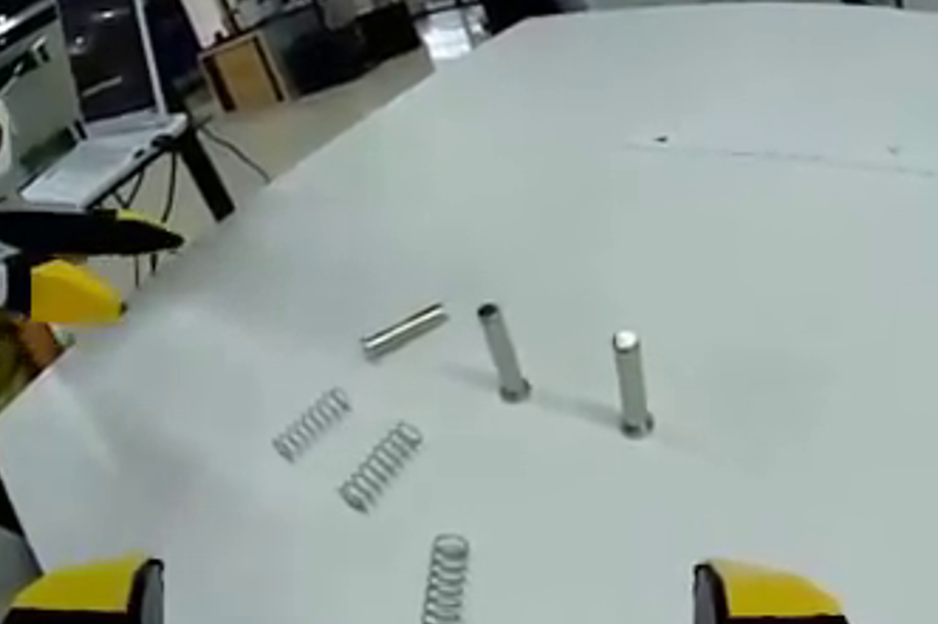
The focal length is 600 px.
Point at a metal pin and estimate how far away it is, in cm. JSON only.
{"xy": [515, 385], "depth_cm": 31.7}
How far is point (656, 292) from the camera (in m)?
0.351
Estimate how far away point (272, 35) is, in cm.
449.5
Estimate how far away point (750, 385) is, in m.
0.269
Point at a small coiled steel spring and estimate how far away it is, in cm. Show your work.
Pixel: (331, 405)
Edges: (281, 451), (347, 394)
Size in the image = sqrt((347 - 281)**2 + (451 - 394)**2) = 87 px
True size ~ 5.5 cm
Depth = focal length * true size / size in the image = 600 * 5.5 / 87 = 37.9 cm
